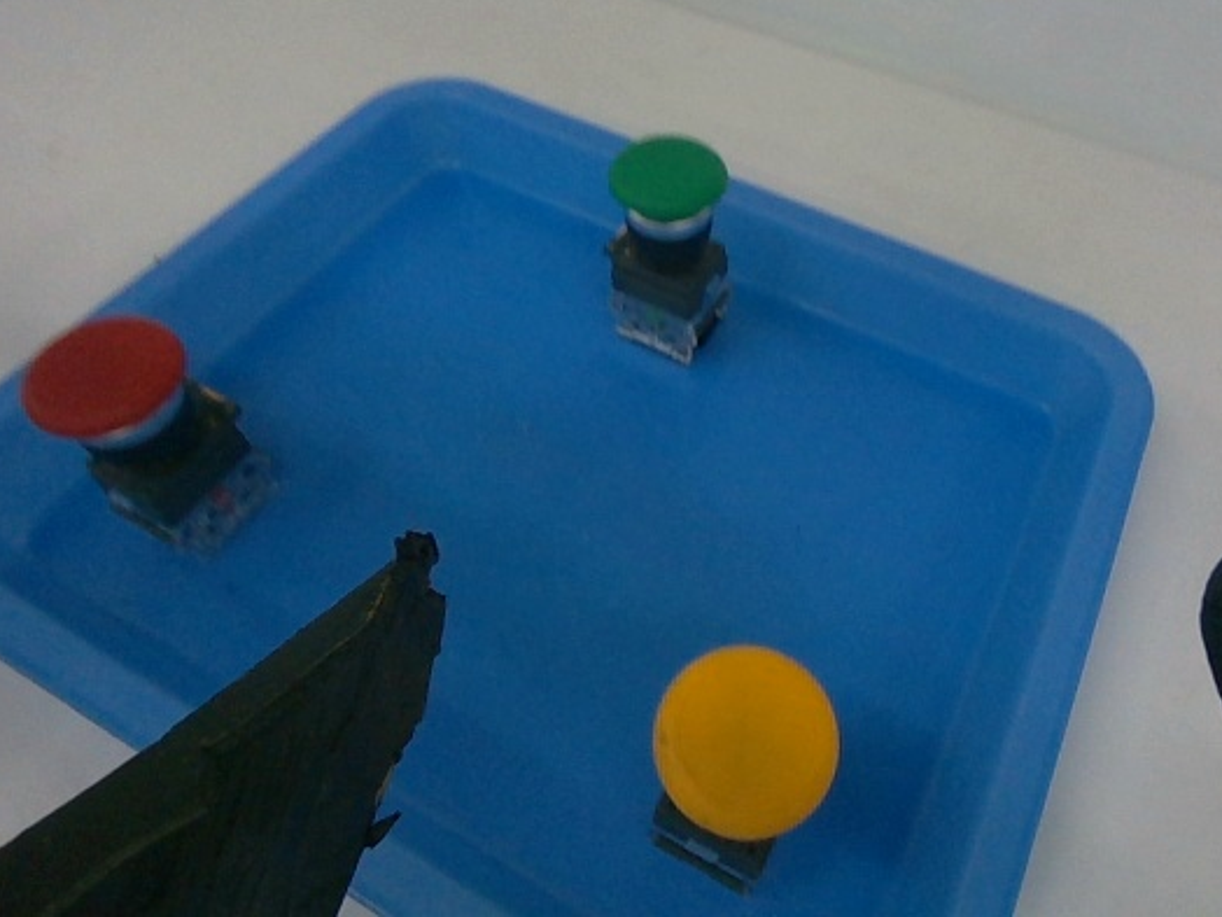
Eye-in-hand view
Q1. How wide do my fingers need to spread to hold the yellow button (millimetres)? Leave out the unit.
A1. 38

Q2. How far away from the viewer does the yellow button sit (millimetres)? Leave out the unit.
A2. 188

